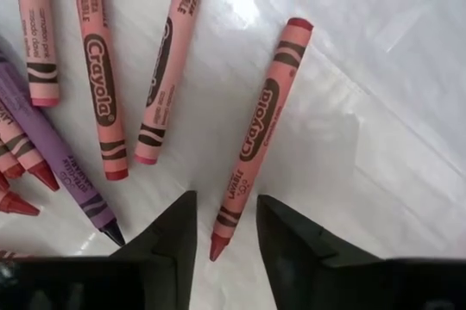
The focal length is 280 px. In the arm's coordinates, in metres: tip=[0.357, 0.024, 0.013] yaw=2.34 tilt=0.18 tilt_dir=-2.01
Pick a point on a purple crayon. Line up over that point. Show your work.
Purple crayon: at (36, 129)
Going straight down, the gripper lands at: (229, 203)
Error right in the image ≈ -0.066 m
Error up in the image ≈ 0.029 m
Image right, in the arm's axes = (cos(yaw), sin(yaw)) = (cos(2.34), sin(2.34)) = (-0.696, 0.718)
Image up, in the arm's axes = (-sin(yaw), cos(yaw)) = (-0.718, -0.696)
Move = error right × image right + error up × image up = -0.066 × (-0.696, 0.718) + 0.029 × (-0.718, -0.696) = (0.025, -0.068) m
New position = tip + move = (0.357, 0.024) + (0.025, -0.068) = (0.382, -0.044) m
Length of the move = √(0.025² + (-0.068)²) = 0.072 m
Lined up already (within 0.02 m)? 0.072 ≥ 0.02, so no
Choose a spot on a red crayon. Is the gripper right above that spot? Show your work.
Red crayon: at (255, 141)
Going straight down, the gripper lands at: (229, 203)
Error right in the image ≈ 0.009 m
Error up in the image ≈ 0.026 m
Image right, in the arm's axes = (cos(yaw), sin(yaw)) = (cos(2.34), sin(2.34)) = (-0.696, 0.718)
Image up, in the arm's axes = (-sin(yaw), cos(yaw)) = (-0.718, -0.696)
Move = error right × image right + error up × image up = 0.009 × (-0.696, 0.718) + 0.026 × (-0.718, -0.696) = (-0.025, -0.012) m
New position = tip + move = (0.357, 0.024) + (-0.025, -0.012) = (0.332, 0.012) m
Length of the move = √((-0.025)² + (-0.012)²) = 0.028 m
Lined up (within 0.02 m)? 0.028 ≥ 0.02, so no
